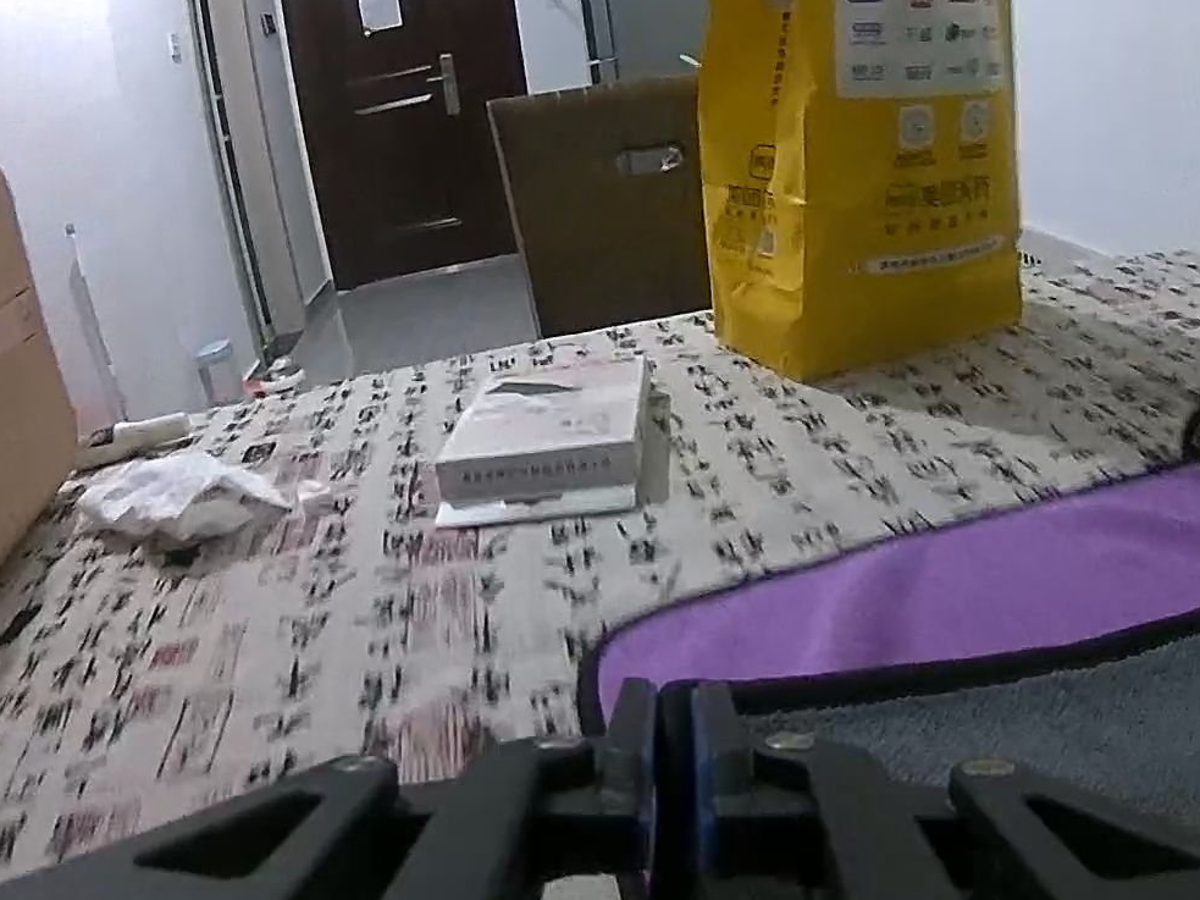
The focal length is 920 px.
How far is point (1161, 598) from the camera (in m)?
0.290
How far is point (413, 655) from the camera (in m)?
0.326
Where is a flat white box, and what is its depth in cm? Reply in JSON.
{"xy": [551, 437], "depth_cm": 43.5}
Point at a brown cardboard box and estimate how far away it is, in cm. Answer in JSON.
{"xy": [607, 199], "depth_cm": 116.5}
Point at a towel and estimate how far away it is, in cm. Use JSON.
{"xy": [986, 589], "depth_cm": 31.2}
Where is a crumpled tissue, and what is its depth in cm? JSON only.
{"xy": [181, 500], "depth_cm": 42.4}
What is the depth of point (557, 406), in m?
0.471
